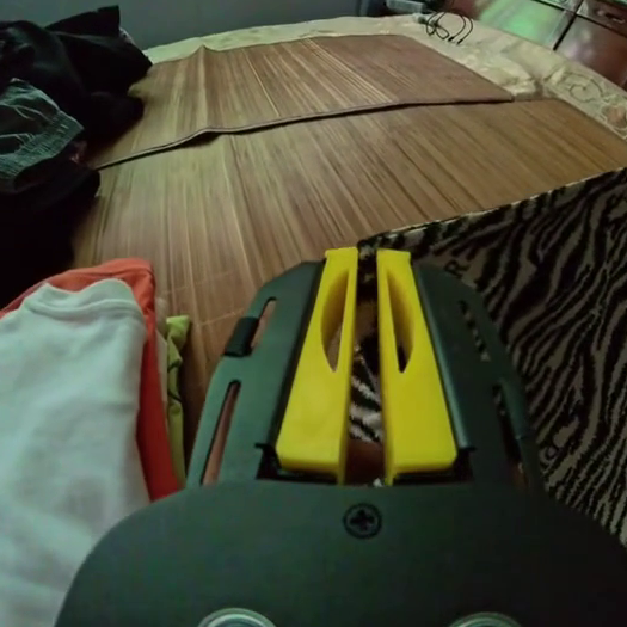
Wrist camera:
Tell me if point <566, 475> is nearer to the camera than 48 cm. yes
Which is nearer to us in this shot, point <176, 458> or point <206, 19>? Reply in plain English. Pretty sure it's point <176, 458>.
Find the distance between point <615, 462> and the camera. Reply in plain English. Roughly 22.9 cm.
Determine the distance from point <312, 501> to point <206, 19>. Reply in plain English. My estimate is 243.0 cm.
